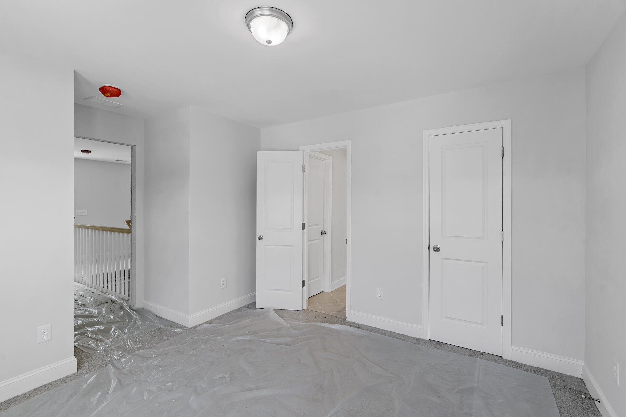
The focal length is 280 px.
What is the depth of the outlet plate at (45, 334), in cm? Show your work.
Opposite edges: (44, 325), (44, 342)
Physical size ≈ 12.5 cm
Apparent size = 342 - 325 = 17 px
Depth = focal length * physical size / apparent size = 280 * 12.5 / 17 = 205.9 cm
